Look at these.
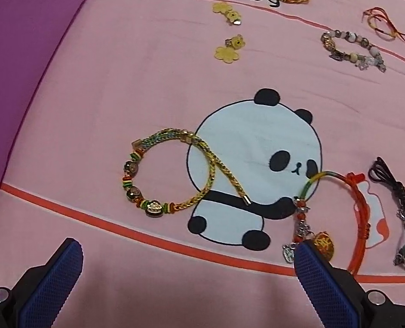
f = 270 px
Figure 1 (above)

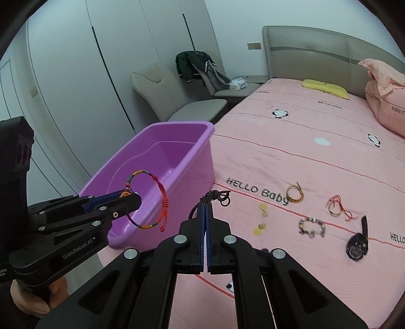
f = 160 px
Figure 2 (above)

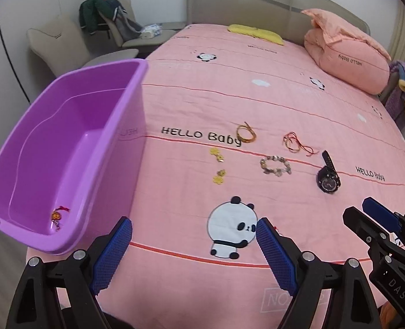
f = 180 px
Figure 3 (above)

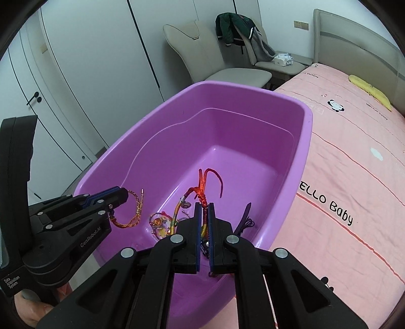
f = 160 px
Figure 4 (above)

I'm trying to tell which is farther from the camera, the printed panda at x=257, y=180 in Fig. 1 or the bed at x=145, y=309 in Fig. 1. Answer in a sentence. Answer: The farther one is the printed panda.
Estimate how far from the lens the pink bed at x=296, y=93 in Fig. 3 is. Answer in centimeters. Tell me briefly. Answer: 61.7 centimetres from the camera.
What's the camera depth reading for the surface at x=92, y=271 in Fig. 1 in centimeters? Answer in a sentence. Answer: It's 14.5 centimetres away.
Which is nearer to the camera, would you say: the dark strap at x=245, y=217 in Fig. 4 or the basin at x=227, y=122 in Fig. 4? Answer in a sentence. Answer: The dark strap is nearer.
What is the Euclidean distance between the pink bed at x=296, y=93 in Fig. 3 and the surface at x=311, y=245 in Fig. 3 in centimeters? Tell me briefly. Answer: 58.6 centimetres or so.
